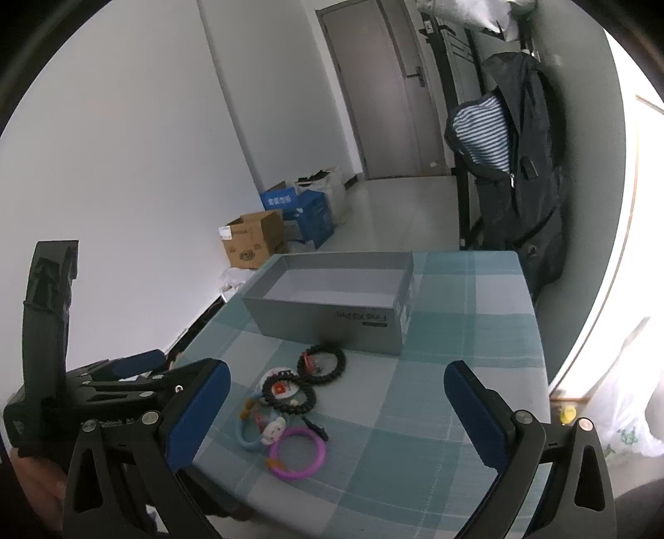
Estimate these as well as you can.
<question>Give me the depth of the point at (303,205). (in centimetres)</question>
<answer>Depth: 129.6cm.</answer>
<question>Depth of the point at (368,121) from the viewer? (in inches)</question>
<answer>81.6in from the camera.</answer>
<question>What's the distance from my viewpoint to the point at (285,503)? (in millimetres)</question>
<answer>Close to 140mm.</answer>
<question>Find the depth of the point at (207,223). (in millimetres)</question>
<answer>Looks like 1060mm.</answer>
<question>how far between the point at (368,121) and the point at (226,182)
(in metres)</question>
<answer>Straight line: 1.661m.</answer>
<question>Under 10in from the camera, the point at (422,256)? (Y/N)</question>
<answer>N</answer>
